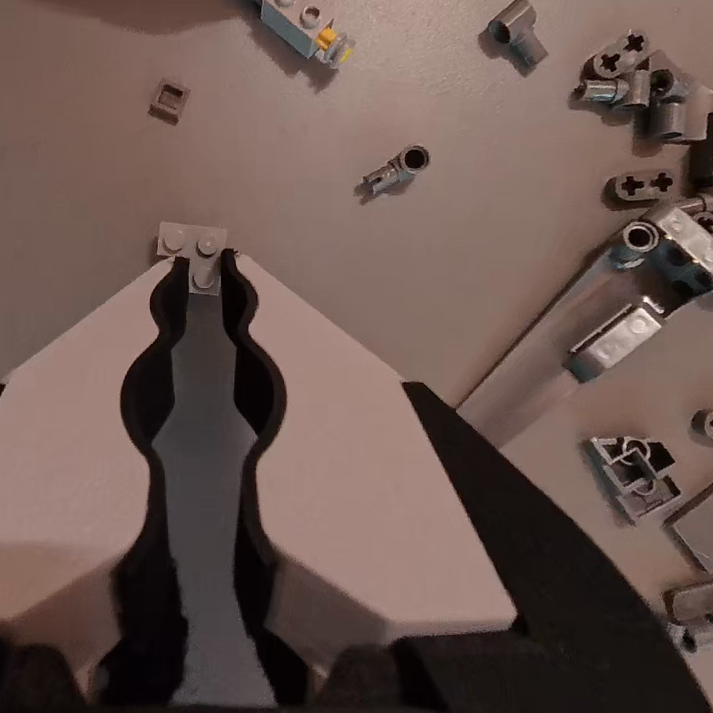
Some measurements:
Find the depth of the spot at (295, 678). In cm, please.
Estimated at 16.8 cm.
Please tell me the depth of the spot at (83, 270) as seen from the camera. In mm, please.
Looks like 148 mm.
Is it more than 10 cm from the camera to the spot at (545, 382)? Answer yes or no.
Yes.
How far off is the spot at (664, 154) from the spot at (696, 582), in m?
I'd say 0.110 m.
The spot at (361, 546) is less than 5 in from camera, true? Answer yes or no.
Yes.
